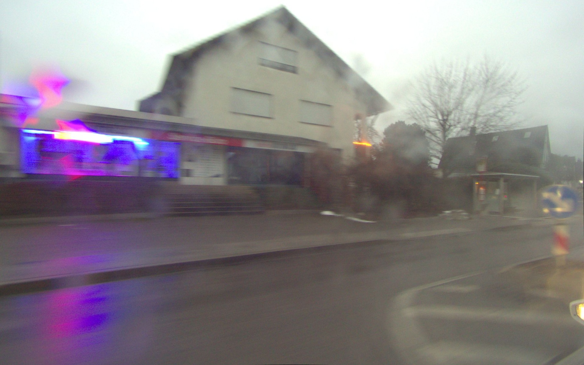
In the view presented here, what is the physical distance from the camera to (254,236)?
352 inches

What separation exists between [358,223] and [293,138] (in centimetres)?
764

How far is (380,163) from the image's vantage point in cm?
1540

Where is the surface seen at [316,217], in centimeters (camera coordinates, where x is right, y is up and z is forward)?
(100, -142, 1347)

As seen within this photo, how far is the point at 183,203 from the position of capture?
42.2 feet

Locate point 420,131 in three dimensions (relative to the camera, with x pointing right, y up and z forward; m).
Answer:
(10.55, 4.25, 24.99)

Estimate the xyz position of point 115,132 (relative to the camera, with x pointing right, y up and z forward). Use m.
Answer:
(-7.36, 2.07, 12.35)

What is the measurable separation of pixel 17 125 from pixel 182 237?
8.90 m

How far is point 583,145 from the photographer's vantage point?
5.09 meters

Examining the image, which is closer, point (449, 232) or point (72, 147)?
point (449, 232)

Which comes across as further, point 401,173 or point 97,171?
point 401,173

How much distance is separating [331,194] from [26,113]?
13.3 metres

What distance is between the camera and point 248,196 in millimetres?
14765

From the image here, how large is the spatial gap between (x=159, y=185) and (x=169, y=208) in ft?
3.21

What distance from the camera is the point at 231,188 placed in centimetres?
1484

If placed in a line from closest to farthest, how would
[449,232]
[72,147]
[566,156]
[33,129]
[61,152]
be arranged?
1. [449,232]
2. [33,129]
3. [61,152]
4. [72,147]
5. [566,156]

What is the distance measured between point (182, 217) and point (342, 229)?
6254mm

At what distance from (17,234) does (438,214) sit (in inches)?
690

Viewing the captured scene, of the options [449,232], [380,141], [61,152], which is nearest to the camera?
[449,232]

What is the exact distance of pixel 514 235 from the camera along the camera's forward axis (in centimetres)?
559

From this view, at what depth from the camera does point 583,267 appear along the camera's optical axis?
521 cm

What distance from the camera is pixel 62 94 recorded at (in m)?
12.3
